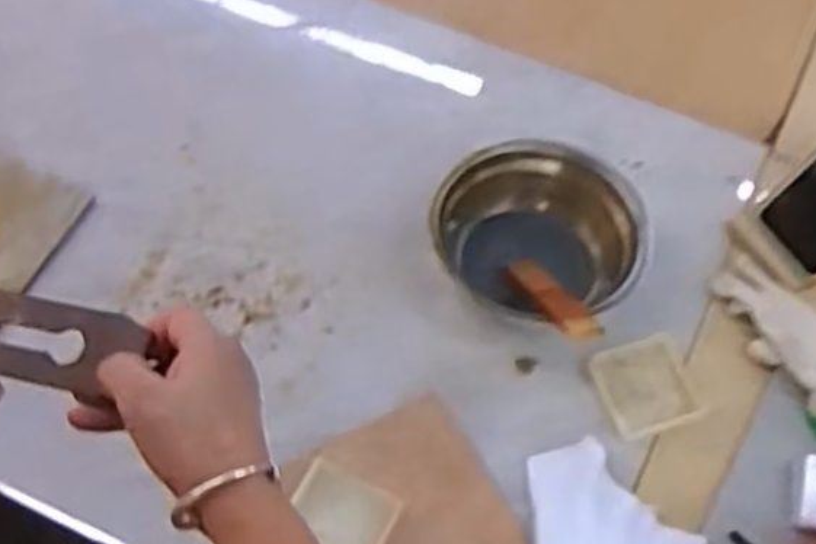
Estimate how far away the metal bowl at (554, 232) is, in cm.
82.3
